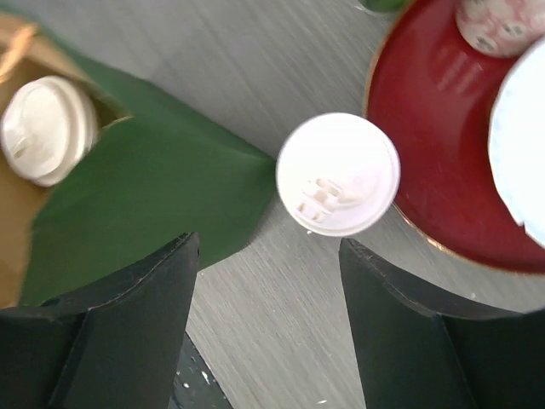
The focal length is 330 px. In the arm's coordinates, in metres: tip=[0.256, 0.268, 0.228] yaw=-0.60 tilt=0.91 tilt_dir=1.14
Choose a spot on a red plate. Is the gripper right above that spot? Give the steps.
Red plate: pixel (432, 89)
Where the gripper would land: (314, 223)
Gap right in the image ≈ 0.117 m
Gap up in the image ≈ 0.135 m
Image right, in the arm's axes = (cos(yaw), sin(yaw)) = (cos(-0.60), sin(-0.60)) = (0.825, -0.565)
Image up, in the arm's axes = (-sin(yaw), cos(yaw)) = (0.565, 0.825)
Move = gap right × image right + gap up × image up = 0.117 × (0.825, -0.565) + 0.135 × (0.565, 0.825) = (0.173, 0.045) m
Target = tip + move = (0.256, 0.268) + (0.173, 0.045) = (0.429, 0.313) m
Distance to move = √(0.173² + 0.045²) = 0.179 m
Lined up (within 0.02 m)? 0.179 ≥ 0.02, so no
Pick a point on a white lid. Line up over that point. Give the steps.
White lid: pixel (337, 166)
Where the gripper would land: (314, 223)
Gap right in the image ≈ 0.028 m
Gap up in the image ≈ 0.046 m
Image right, in the arm's axes = (cos(yaw), sin(yaw)) = (cos(-0.60), sin(-0.60)) = (0.825, -0.565)
Image up, in the arm's axes = (-sin(yaw), cos(yaw)) = (0.565, 0.825)
Move = gap right × image right + gap up × image up = 0.028 × (0.825, -0.565) + 0.046 × (0.565, 0.825) = (0.049, 0.022) m
Target = tip + move = (0.256, 0.268) + (0.049, 0.022) = (0.305, 0.290) m
Distance to move = √(0.049² + 0.022²) = 0.054 m
Lined up before the move (within 0.02 m)? 0.054 ≥ 0.02, so no
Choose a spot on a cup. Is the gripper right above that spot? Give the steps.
Cup: pixel (498, 27)
Where the gripper would land: (314, 223)
Gap right in the image ≈ 0.155 m
Gap up in the image ≈ 0.164 m
Image right, in the arm's axes = (cos(yaw), sin(yaw)) = (cos(-0.60), sin(-0.60)) = (0.825, -0.565)
Image up, in the arm's axes = (-sin(yaw), cos(yaw)) = (0.565, 0.825)
Move = gap right × image right + gap up × image up = 0.155 × (0.825, -0.565) + 0.164 × (0.565, 0.825) = (0.221, 0.048) m
Target = tip + move = (0.256, 0.268) + (0.221, 0.048) = (0.477, 0.316) m
Distance to move = √(0.221² + 0.048²) = 0.226 m
Lined up (within 0.02 m)? 0.226 ≥ 0.02, so no
